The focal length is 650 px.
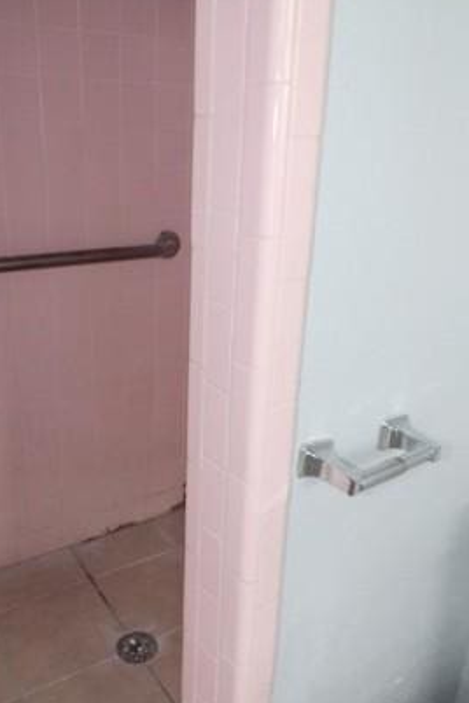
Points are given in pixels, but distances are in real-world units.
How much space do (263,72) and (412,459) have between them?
48 centimetres

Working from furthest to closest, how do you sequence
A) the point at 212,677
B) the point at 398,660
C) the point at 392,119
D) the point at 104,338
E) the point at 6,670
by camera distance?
1. the point at 104,338
2. the point at 6,670
3. the point at 398,660
4. the point at 212,677
5. the point at 392,119

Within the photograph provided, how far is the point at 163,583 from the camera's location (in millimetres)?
1810

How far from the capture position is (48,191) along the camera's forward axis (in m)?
1.56

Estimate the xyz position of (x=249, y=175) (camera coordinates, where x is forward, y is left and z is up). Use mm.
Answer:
(631, -13, 169)

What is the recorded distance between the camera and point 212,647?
874 millimetres

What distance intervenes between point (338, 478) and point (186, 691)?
460mm

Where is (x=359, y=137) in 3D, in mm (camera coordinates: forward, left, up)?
(674, -125, 217)

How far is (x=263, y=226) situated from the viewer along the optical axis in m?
0.63

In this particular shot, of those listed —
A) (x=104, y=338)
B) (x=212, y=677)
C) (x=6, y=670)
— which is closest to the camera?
(x=212, y=677)

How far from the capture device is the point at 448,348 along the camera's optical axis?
2.99 feet

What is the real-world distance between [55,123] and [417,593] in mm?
1264

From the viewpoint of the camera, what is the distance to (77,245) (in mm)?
1637

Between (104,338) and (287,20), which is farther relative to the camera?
(104,338)

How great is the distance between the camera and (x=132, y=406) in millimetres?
1899

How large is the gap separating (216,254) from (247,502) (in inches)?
11.3

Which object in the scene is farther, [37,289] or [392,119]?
[37,289]

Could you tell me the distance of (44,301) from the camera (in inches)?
64.0

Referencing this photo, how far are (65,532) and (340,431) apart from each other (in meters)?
1.33

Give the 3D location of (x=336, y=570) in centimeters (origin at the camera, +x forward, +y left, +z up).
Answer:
(91, -14, -31)

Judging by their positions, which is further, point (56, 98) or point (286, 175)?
point (56, 98)

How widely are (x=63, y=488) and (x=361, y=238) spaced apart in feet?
4.56

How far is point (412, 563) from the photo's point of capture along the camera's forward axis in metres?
1.05
